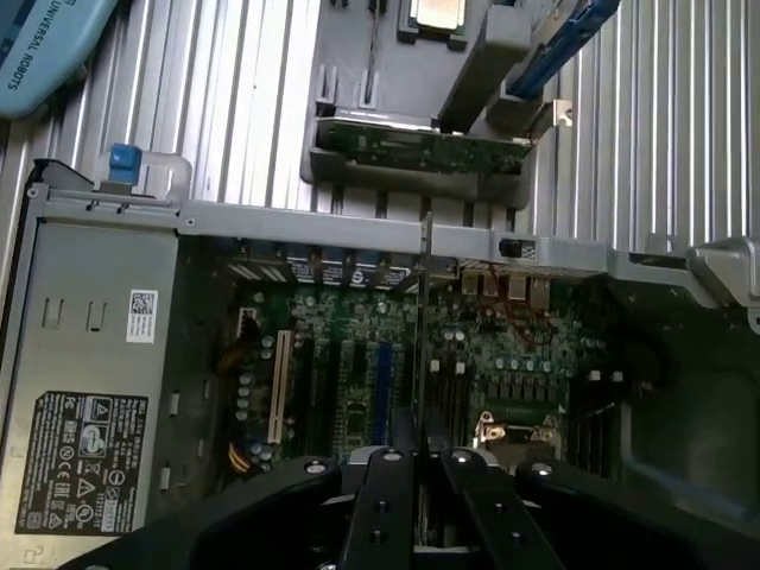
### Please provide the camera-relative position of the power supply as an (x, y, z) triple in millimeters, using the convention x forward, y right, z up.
(225, -150, 16)

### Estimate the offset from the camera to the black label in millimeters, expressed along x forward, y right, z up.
(215, -139, -81)

